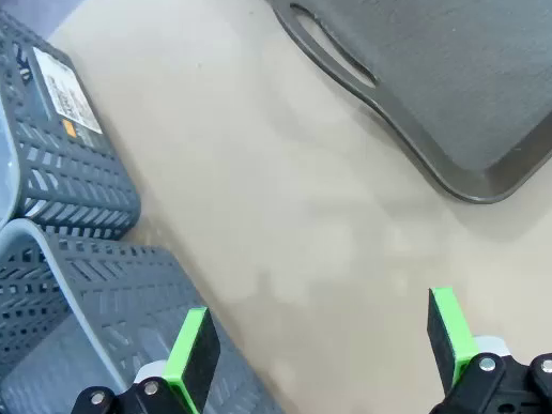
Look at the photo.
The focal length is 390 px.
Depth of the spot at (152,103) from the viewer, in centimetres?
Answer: ~28.8 cm
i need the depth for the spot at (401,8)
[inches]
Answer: ~9.4 in
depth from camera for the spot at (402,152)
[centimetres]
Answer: ~23.8 cm
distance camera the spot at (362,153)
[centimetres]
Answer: ~24.4 cm
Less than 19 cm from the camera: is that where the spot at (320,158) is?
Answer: No
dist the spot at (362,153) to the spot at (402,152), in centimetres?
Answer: ~2.6 cm
